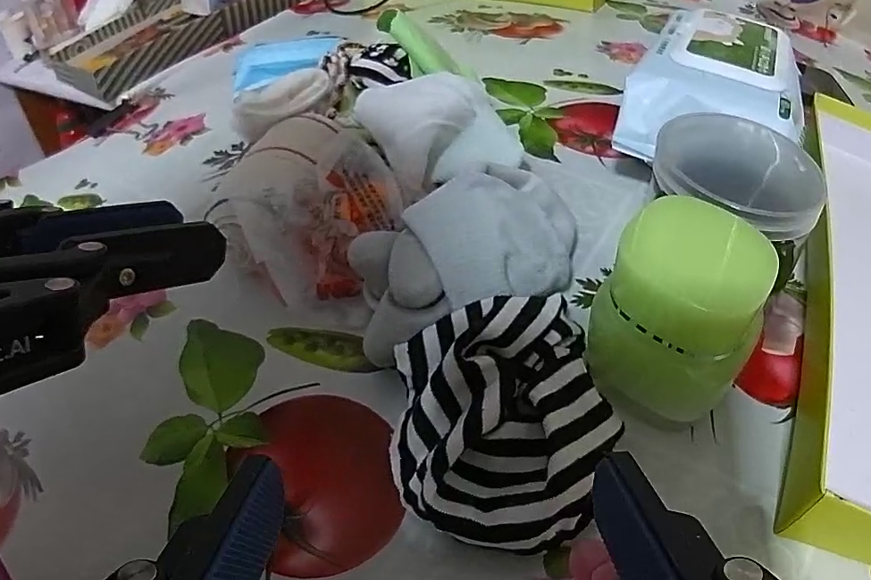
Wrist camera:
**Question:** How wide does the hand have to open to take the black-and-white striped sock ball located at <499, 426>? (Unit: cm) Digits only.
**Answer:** 6.8

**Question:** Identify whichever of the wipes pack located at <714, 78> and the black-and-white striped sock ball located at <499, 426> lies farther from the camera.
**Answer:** wipes pack

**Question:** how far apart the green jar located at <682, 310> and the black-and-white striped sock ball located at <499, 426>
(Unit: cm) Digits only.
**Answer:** 6.0

